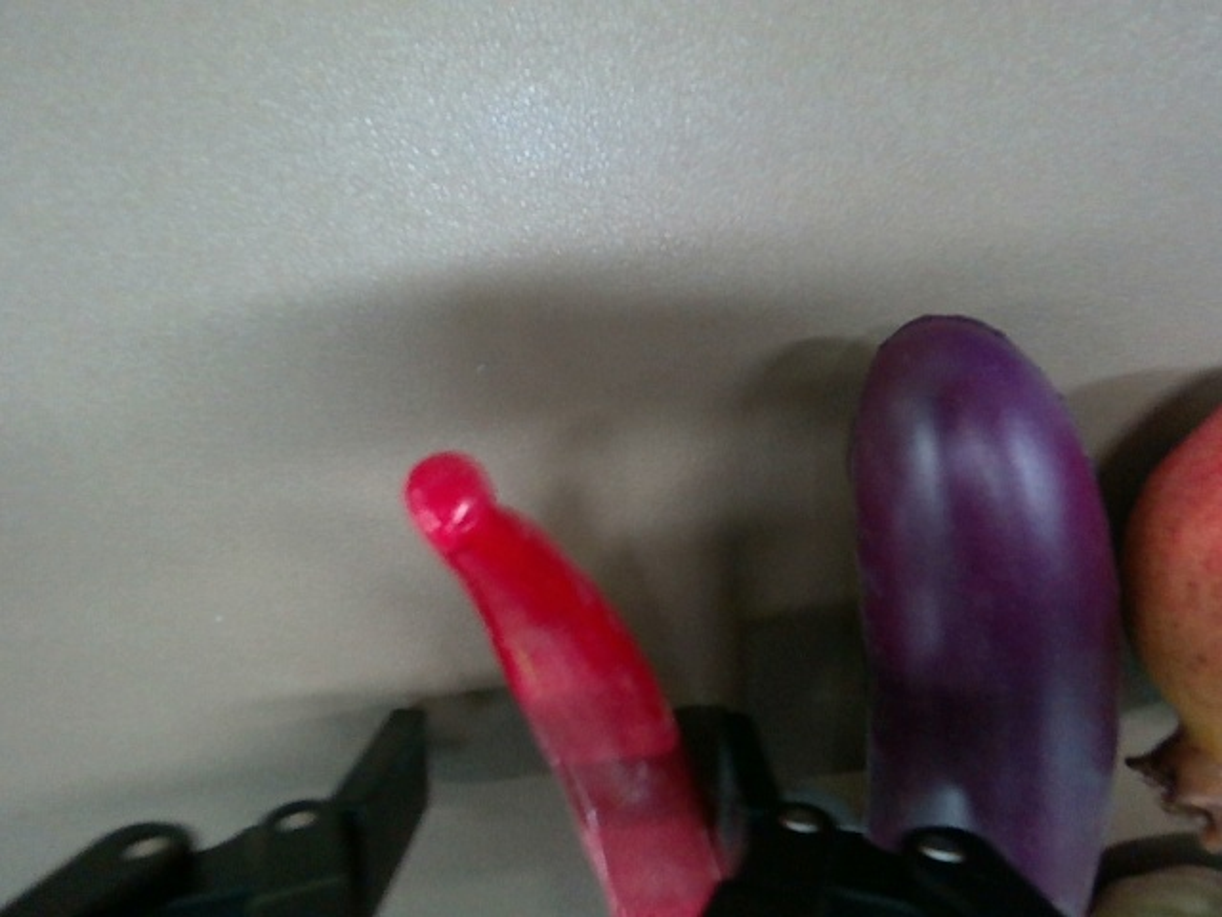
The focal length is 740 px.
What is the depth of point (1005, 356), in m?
0.11
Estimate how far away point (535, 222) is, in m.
0.13
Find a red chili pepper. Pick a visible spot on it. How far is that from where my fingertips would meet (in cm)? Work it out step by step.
Where the fingertips would meet: pixel (570, 746), depth: about 16.4 cm
Red chili pepper: pixel (554, 669), depth: about 11.9 cm
Ahead = object depth - fingertip depth = 11.9 - 16.4 = -4.5 cm
Right of the fingertips: about 0.0 cm
Down from the fingertips: about -3.0 cm
Distance = sqrt(ahead^2 + right^2 + down^2) = sqrt((-4.5)^2 + 0.0^2 + (-3.0)^2) = 5.4 cm
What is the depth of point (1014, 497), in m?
0.11
